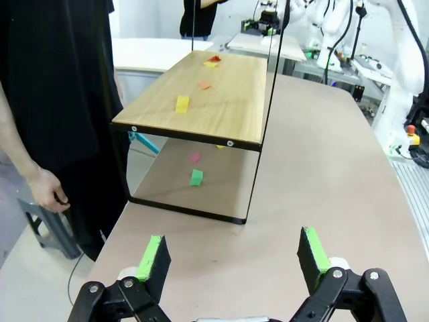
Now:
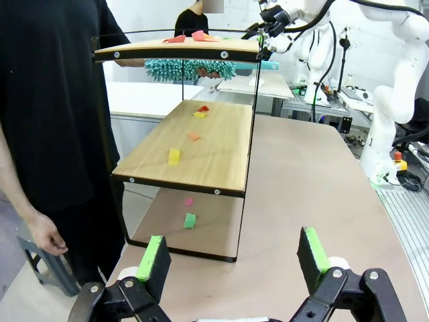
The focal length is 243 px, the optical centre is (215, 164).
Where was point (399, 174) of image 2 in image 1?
[411, 148]
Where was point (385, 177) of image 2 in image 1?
[398, 149]
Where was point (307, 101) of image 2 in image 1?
[319, 65]
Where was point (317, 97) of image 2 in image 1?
[330, 62]
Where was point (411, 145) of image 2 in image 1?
[424, 121]
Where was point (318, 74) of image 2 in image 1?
[332, 39]
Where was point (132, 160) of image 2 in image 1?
[135, 107]
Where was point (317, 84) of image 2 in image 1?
[330, 49]
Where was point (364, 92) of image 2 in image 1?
[378, 63]
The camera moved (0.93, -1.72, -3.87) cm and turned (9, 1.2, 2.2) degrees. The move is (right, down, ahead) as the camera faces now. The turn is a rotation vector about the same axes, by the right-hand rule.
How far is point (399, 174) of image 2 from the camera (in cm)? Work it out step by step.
In image 1: (411, 148)
Lens distortion: too large to triangulate
Depth by eye ≈ 90.4 cm
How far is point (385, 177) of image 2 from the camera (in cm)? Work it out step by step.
In image 1: (398, 149)
Lens distortion: too large to triangulate
Depth by eye ≈ 84.7 cm
